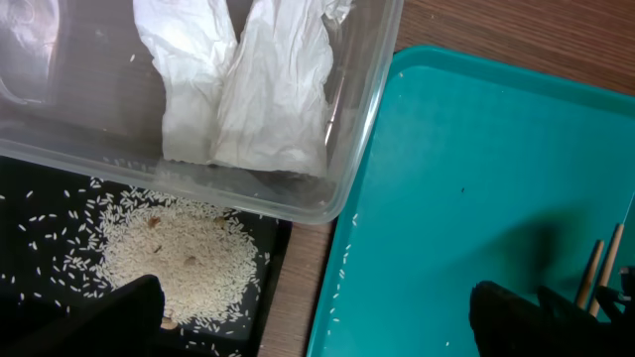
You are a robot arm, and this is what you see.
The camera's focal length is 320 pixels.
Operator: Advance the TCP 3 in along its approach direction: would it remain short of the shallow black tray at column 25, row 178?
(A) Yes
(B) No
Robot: (A) Yes
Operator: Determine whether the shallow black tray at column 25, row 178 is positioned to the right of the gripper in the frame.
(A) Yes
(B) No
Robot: (B) No
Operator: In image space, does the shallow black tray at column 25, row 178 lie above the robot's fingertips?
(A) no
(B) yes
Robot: (B) yes
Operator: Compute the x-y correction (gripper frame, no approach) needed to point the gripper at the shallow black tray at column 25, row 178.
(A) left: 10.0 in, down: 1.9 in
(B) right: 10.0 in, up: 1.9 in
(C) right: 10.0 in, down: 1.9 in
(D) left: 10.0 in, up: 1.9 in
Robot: (A) left: 10.0 in, down: 1.9 in
